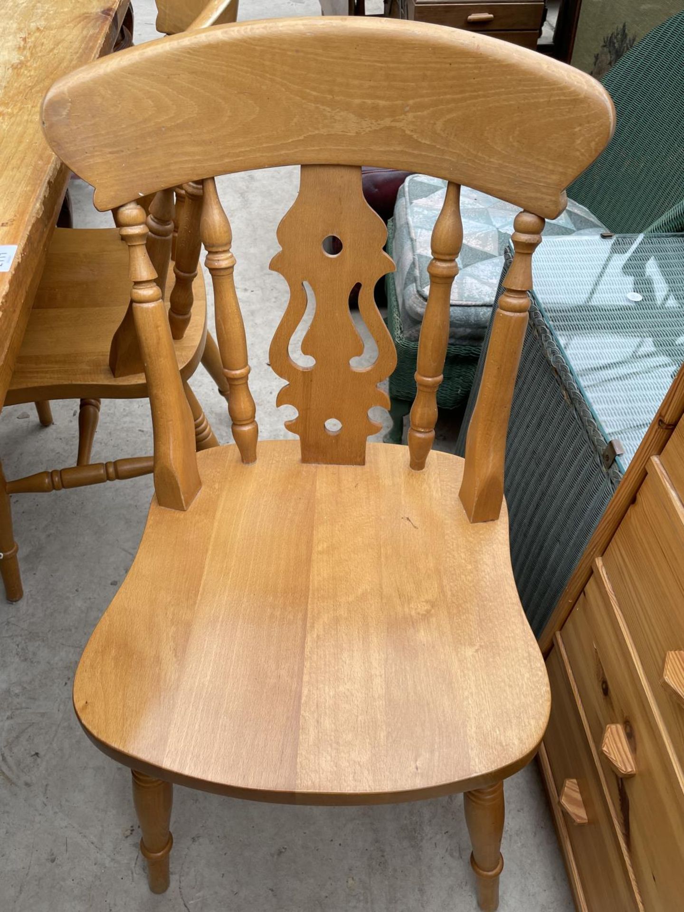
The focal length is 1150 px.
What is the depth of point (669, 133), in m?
1.547
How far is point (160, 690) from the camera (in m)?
0.947
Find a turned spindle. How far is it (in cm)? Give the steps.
Position in the image: (500, 381)
Endpoints: (475, 521), (530, 214)
Apparent size = √((530 - 475)² + (521 - 214)²) = 312 px
Actual size ≈ 28.0 cm
Depth = focal length × actual size / apparent size = 1150 × 28.0 / 312 = 103.2 cm
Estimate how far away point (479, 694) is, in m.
0.948
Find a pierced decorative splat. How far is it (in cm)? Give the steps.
Position in the image: (333, 316)
Endpoints: (330, 165), (333, 463)
Apparent size = √((333 - 330)² + (463 - 165)²) = 298 px
Actual size ≈ 27.0 cm
Depth = focal length × actual size / apparent size = 1150 × 27.0 / 298 = 104.2 cm
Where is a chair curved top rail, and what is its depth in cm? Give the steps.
Position in the image: (329, 108)
Endpoints: (46, 108), (612, 112)
Apparent size = √((612 - 46)² + (112 - 108)²) = 566 px
Actual size ≈ 45.6 cm
Depth = focal length × actual size / apparent size = 1150 × 45.6 / 566 = 92.7 cm
